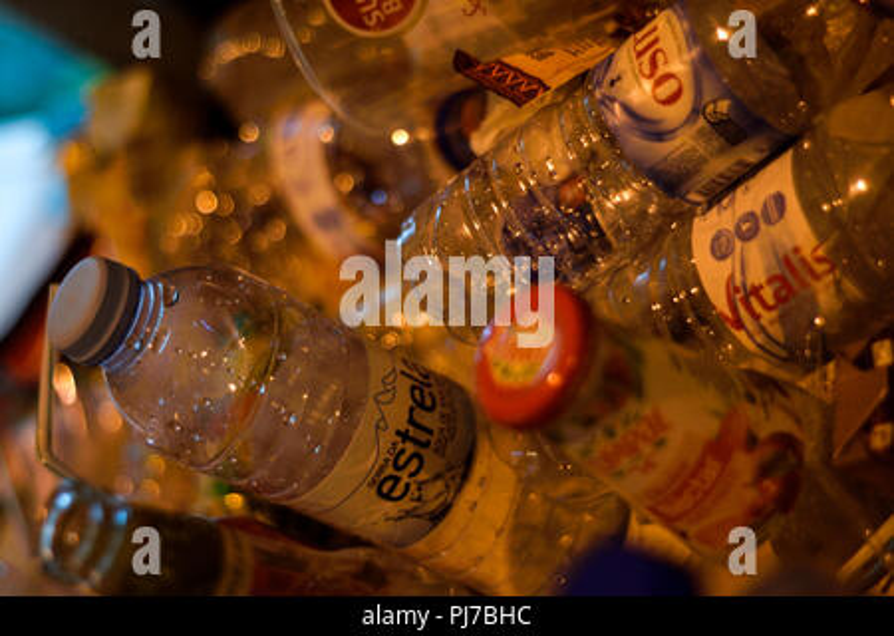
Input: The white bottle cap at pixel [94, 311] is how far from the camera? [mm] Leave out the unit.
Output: 349
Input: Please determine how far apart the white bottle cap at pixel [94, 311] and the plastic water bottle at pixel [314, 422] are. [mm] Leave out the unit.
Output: 77
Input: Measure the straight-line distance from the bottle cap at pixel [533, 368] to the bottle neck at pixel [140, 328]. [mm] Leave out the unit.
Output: 140
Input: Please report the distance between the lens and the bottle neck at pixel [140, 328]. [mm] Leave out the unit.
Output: 372
